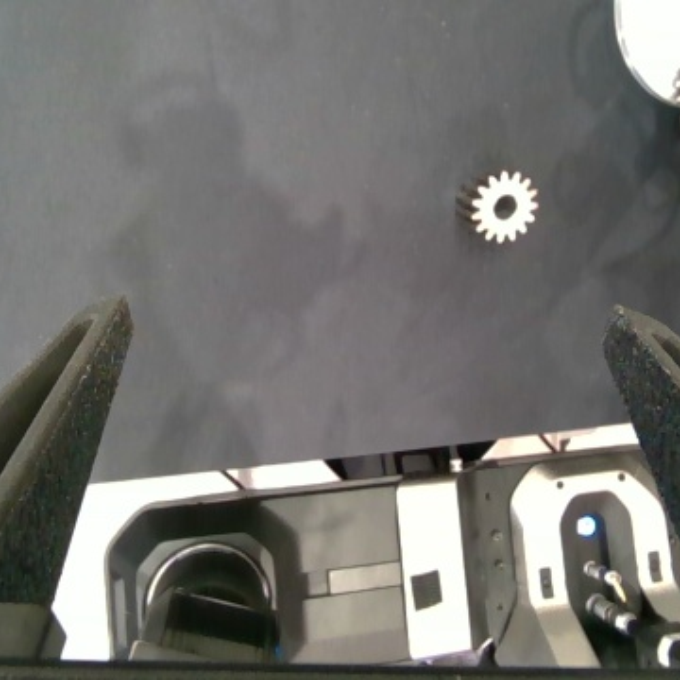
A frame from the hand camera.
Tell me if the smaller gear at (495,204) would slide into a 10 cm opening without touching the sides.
Yes
